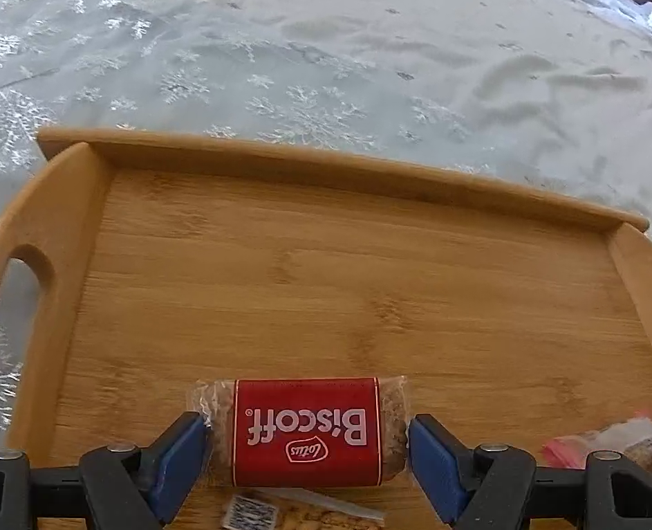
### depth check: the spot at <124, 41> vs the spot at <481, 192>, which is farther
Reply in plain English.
Farther: the spot at <124, 41>

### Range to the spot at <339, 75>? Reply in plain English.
I'd estimate 36.1 cm.

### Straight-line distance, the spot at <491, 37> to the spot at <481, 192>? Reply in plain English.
Close to 34.0 cm.

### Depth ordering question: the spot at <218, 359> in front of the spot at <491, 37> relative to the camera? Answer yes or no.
yes

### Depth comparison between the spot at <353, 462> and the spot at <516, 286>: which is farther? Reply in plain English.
The farther one is the spot at <516, 286>.

